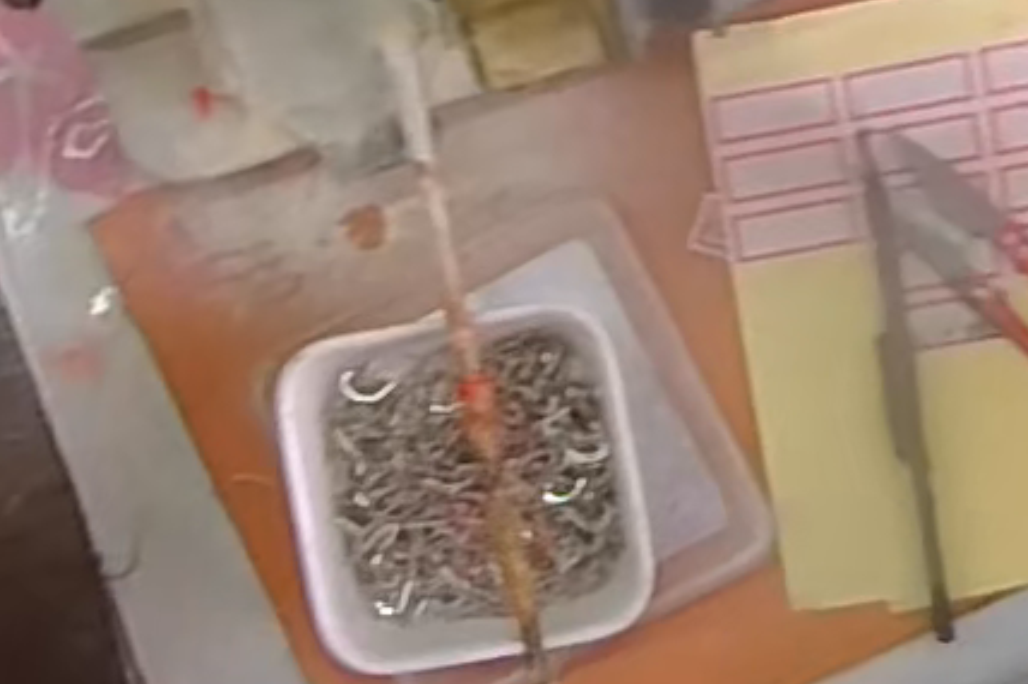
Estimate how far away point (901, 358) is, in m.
0.350
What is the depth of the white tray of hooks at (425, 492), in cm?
35.3
